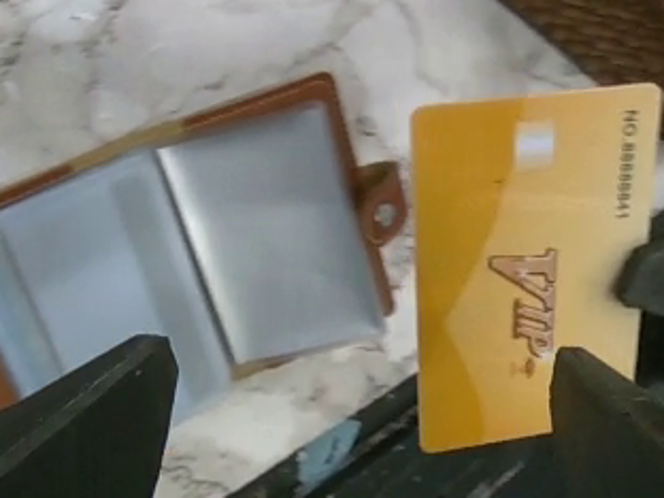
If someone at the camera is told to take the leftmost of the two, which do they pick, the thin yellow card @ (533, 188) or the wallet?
the wallet

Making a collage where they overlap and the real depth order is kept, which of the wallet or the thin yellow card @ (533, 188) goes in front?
the thin yellow card

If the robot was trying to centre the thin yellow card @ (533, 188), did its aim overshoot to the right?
no

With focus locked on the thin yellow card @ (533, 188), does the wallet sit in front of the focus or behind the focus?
behind the focus

